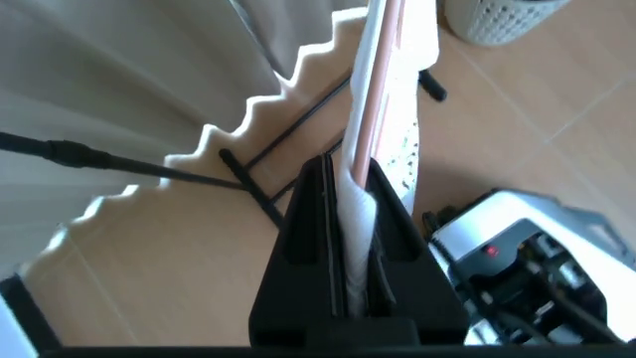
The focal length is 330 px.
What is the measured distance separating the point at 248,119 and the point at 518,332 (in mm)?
1124

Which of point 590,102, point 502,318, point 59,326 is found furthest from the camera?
point 59,326

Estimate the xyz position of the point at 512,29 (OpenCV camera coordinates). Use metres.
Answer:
(0.624, -0.474, 1.012)

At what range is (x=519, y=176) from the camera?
1130 mm

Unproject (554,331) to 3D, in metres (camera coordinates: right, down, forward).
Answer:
(0.578, 0.367, 0.774)

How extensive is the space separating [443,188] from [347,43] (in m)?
0.664

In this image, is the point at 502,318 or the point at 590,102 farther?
the point at 590,102

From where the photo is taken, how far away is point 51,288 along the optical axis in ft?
4.468

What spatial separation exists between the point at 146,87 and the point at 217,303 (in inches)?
32.35

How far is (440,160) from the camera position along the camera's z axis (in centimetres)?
117.0

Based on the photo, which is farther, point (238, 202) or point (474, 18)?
point (238, 202)

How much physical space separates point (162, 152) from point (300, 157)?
0.497 m

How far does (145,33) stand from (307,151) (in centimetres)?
67.2

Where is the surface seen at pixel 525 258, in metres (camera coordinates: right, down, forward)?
(0.619, 0.230, 0.943)

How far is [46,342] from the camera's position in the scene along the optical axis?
4.214ft

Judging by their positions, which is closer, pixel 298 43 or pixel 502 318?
pixel 502 318

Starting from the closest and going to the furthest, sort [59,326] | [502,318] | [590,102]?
[502,318] → [590,102] → [59,326]

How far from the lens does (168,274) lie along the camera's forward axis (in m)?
1.283

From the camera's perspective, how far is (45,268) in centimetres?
137.4

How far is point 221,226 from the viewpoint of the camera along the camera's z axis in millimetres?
1272

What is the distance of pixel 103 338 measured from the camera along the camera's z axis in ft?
4.224

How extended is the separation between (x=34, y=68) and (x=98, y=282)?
1051 mm

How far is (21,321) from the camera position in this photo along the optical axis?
1286 mm
